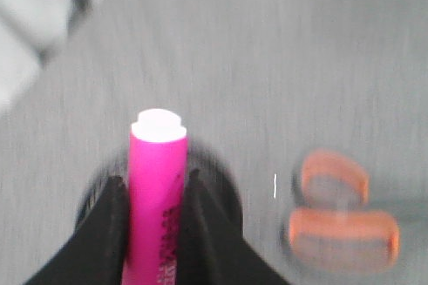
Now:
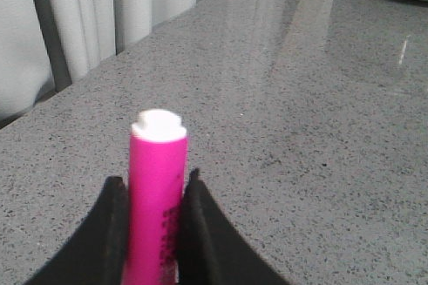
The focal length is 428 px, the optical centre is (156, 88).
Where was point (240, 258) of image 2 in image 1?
on the gripper
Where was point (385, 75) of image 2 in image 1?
out of view
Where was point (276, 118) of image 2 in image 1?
out of view
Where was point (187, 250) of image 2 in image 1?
on the gripper
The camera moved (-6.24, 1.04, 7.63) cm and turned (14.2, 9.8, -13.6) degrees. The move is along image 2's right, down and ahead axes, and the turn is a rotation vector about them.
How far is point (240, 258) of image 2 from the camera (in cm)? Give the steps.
In image 1: it moves with the camera, so can't triangulate
Depth by eye ≈ 7.7 cm
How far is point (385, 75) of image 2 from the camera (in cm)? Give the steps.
In image 1: out of view, so can't triangulate
Depth by eye ≈ 46.7 cm
